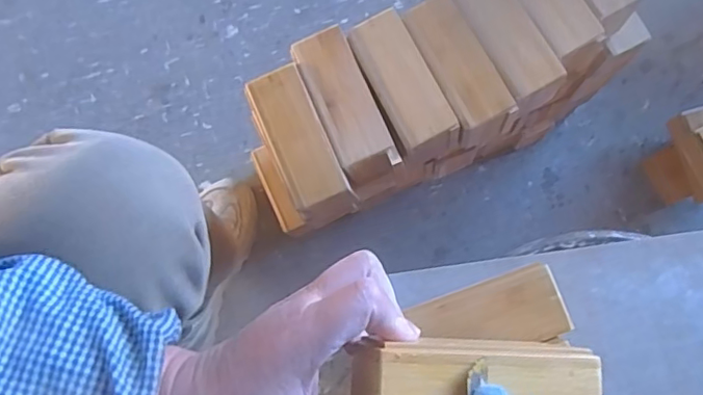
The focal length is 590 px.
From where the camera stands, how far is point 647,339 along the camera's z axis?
0.461m

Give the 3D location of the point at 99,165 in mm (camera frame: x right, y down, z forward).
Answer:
(-156, -20, 386)

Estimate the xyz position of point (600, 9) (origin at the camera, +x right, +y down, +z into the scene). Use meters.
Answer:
(0.227, -0.171, 0.516)

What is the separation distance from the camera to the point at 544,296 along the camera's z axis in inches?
15.75

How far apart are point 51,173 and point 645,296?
0.442 metres

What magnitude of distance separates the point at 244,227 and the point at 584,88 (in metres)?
0.496

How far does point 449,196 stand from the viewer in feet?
2.873

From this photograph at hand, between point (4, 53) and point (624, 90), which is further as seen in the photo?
point (4, 53)

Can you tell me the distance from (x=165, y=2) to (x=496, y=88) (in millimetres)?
659

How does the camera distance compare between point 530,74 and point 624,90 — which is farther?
point 624,90

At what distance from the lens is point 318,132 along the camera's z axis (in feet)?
1.691

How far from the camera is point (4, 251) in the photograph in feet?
1.204

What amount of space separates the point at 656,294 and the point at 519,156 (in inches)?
17.23

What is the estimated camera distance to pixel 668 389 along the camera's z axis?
0.454 meters

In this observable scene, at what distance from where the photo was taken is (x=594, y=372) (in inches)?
12.51

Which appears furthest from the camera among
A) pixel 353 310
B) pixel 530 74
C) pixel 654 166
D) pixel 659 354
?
pixel 654 166

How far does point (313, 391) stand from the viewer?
1.018 ft

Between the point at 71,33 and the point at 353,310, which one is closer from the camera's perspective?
the point at 353,310

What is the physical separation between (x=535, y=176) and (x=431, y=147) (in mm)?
400

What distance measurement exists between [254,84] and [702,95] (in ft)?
2.348

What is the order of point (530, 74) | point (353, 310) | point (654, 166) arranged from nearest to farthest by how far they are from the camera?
point (353, 310) < point (530, 74) < point (654, 166)

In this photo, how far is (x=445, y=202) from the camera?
87.3cm

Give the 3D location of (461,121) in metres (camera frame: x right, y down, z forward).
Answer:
(0.098, -0.067, 0.511)
